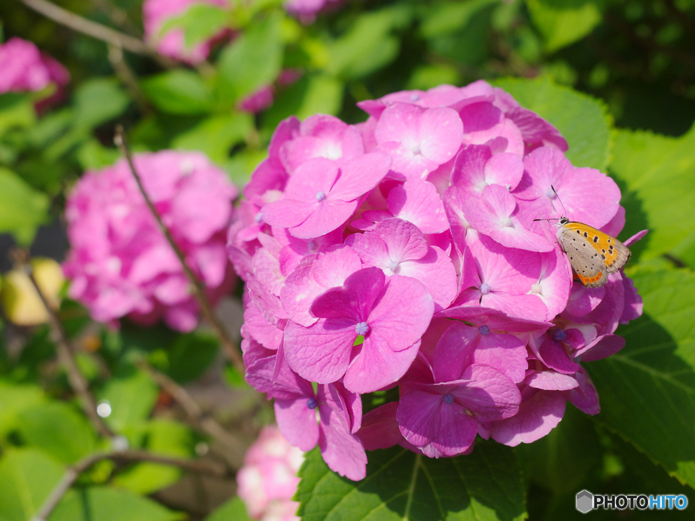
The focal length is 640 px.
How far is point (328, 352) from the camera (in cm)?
14.2
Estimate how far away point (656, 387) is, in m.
0.177
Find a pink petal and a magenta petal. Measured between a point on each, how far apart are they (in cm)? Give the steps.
Pink petal: at (530, 420), depth ~ 14.8 cm
Magenta petal: at (339, 439), depth ~ 15.4 cm
Offset across the image ~ 4.5 cm
Depth offset = 15.4 - 14.8 = 0.6 cm
Straight-line distance = sqrt(offset across the image**2 + depth offset**2) = sqrt(4.5**2 + 0.6**2) = 4.5 cm
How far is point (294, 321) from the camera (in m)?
0.142
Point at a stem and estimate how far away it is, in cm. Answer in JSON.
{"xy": [189, 273], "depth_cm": 19.0}
